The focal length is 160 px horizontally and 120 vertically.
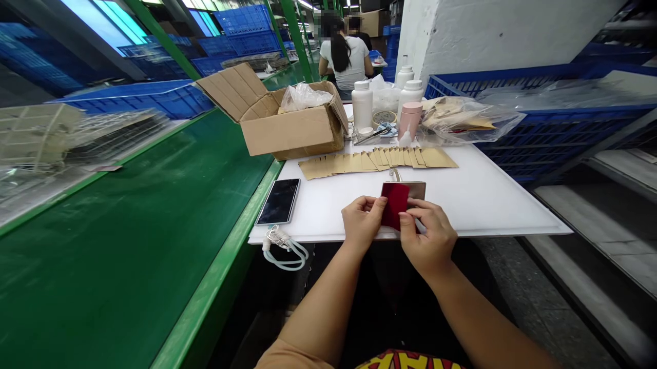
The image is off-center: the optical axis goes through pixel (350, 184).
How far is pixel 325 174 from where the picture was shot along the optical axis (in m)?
0.444

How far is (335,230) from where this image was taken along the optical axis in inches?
13.06

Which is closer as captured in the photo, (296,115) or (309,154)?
(296,115)

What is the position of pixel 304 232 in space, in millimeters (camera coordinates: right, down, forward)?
(-92, 129, 331)

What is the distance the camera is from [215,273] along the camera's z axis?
0.297 metres

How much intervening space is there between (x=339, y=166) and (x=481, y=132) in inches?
16.56

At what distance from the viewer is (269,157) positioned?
1.844 ft

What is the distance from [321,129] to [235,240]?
362mm

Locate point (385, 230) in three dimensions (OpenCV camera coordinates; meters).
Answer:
(0.070, 0.120, 0.319)

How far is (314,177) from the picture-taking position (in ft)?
1.450

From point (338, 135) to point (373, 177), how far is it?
0.622ft

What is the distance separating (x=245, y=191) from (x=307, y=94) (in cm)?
43.1

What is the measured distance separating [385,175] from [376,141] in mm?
214

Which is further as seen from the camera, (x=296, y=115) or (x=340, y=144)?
(x=340, y=144)

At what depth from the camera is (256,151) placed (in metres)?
0.397

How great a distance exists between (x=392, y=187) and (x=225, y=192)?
1.490ft

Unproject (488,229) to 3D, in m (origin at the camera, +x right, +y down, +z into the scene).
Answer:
(0.260, 0.114, 0.308)

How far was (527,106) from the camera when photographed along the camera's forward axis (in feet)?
1.984

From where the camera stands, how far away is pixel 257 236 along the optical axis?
0.332 meters

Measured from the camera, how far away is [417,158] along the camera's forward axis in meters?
0.464

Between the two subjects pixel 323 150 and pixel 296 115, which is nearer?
pixel 296 115
